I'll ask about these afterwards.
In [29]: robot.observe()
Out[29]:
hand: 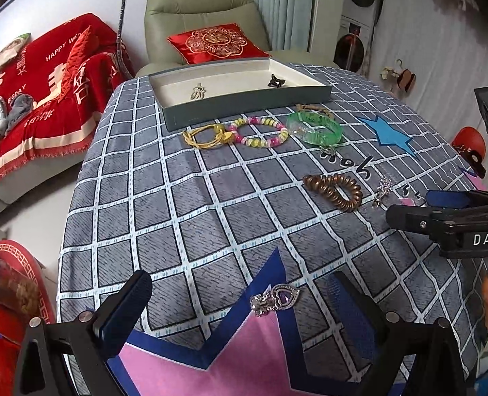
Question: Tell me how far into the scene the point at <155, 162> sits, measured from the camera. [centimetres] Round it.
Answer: 21 centimeters.

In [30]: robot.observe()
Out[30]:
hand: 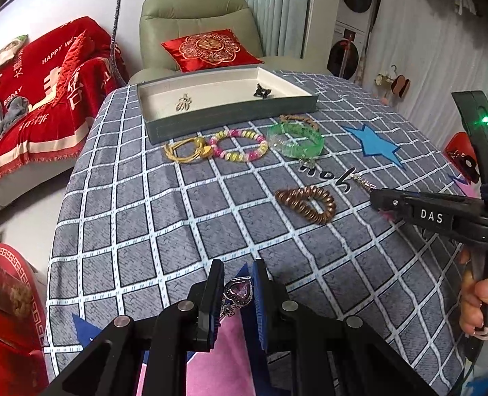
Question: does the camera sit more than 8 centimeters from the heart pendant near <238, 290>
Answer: Yep.

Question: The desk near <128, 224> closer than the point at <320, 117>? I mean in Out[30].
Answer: Yep.

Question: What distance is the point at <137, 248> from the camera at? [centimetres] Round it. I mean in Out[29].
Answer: 15 centimeters.

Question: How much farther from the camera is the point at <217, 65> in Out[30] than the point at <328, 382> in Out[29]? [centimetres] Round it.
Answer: 74 centimeters.

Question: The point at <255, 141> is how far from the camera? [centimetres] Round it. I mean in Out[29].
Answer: 23 centimeters.

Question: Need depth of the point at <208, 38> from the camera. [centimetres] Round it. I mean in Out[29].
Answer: 82 centimeters.

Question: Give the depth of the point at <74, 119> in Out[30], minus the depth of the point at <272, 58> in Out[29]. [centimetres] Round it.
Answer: 19 centimeters.

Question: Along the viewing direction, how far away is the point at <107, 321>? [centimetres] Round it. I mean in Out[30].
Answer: 11 centimeters.

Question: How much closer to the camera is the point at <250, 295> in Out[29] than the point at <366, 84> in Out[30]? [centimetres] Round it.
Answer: 182 centimeters.

